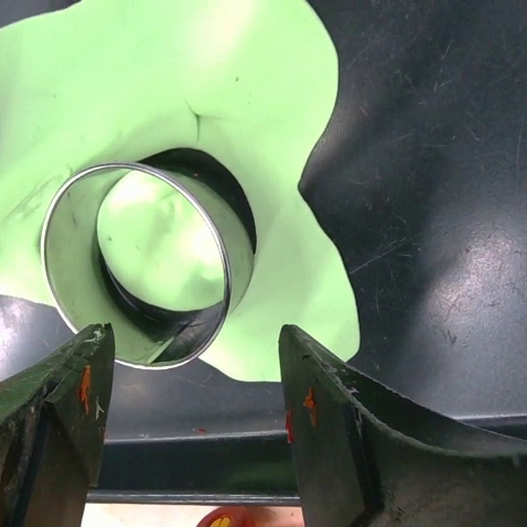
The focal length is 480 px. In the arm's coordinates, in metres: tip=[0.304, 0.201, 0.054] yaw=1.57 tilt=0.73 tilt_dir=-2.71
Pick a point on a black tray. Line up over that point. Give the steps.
Black tray: at (503, 124)
Spot straight below the gripper: (208, 320)
Gap right in the image ≈ 0.084 m
Gap up in the image ≈ 0.063 m
Image right, in the arm's axes = (cos(yaw), sin(yaw)) = (cos(1.57), sin(1.57)) = (0.001, 1.000)
Image up, in the arm's axes = (-sin(yaw), cos(yaw)) = (-1.000, 0.001)
Move = gap right · image right + gap up · image up = 0.084 · (0.001, 1.000) + 0.063 · (-1.000, 0.001) = (-0.063, 0.084) m
New position = tip + move = (0.304, 0.201) + (-0.063, 0.084) = (0.241, 0.285) m
Length of the move = √((-0.063)² + 0.084²) = 0.105 m
Lined up already (within 0.02 m)? 0.105 ≥ 0.02, so no
